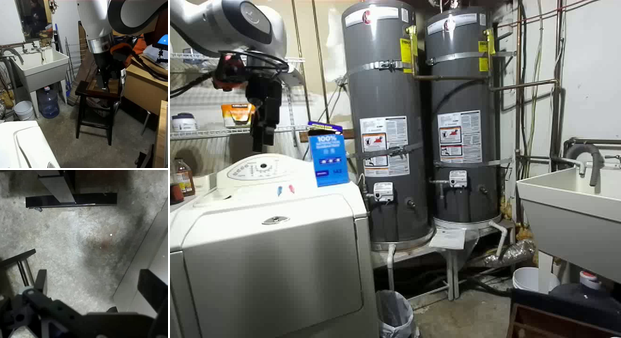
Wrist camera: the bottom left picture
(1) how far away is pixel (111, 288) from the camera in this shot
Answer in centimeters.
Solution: 130
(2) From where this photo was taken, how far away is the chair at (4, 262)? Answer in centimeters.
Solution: 91
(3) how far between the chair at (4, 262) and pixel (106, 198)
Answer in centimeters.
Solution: 74
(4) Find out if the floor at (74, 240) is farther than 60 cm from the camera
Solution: Yes.
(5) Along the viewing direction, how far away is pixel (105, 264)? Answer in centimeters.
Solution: 128
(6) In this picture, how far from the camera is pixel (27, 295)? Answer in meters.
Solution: 0.11
